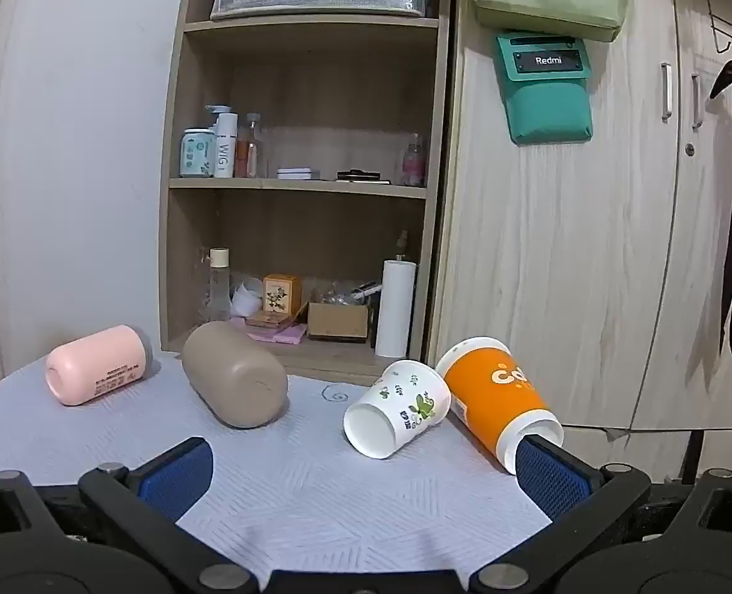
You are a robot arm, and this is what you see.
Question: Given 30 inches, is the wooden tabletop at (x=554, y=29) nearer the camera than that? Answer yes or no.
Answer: wooden tabletop not found

